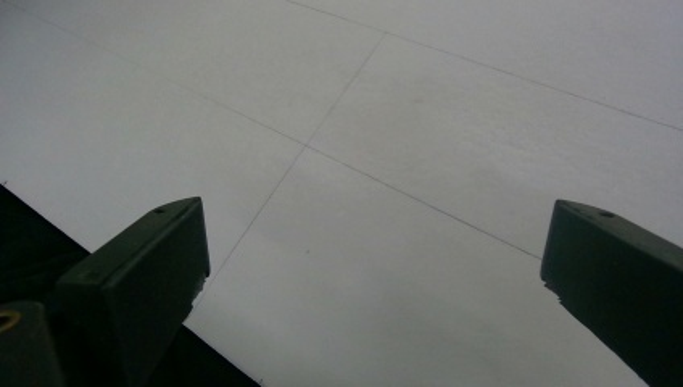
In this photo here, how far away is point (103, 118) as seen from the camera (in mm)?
225

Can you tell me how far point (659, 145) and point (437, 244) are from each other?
0.12 m

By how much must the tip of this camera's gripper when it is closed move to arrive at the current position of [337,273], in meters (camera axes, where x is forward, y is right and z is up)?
(0.056, -0.010, -0.032)

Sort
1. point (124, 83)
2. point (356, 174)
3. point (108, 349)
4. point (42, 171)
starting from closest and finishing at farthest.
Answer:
point (108, 349), point (356, 174), point (42, 171), point (124, 83)

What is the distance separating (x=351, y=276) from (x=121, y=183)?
0.481 ft

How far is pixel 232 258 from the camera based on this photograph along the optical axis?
17.8 cm

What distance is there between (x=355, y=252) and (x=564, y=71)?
0.505ft

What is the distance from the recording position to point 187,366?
16.0 centimetres

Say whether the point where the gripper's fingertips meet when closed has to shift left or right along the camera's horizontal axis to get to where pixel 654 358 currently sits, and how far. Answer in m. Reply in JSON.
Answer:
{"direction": "right", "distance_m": 0.049}

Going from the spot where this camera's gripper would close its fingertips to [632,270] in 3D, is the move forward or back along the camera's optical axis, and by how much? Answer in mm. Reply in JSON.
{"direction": "back", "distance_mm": 45}

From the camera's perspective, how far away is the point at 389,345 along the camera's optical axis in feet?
0.50

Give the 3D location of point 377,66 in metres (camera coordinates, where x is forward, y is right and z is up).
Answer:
(0.212, 0.022, 0.077)

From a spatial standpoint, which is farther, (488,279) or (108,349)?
(488,279)

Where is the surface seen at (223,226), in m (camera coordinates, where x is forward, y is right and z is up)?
(0.185, -0.062, -0.018)

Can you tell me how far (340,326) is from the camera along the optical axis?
0.16 meters

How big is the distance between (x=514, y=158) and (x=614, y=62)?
0.08 meters

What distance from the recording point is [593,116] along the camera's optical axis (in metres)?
0.18

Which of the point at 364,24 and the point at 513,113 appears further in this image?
the point at 364,24

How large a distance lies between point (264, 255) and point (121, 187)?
100 mm

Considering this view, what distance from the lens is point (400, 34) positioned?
8.66 inches

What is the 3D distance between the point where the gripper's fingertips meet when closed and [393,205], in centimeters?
6.7

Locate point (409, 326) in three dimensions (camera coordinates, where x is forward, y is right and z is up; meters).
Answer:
(0.155, 0.031, -0.059)

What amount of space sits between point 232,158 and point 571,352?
7.38 inches

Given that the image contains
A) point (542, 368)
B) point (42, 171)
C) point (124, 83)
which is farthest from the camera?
point (124, 83)

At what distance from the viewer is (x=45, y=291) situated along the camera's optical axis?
18.5 cm

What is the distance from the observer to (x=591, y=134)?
0.18 metres

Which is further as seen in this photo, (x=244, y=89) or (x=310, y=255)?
(x=244, y=89)
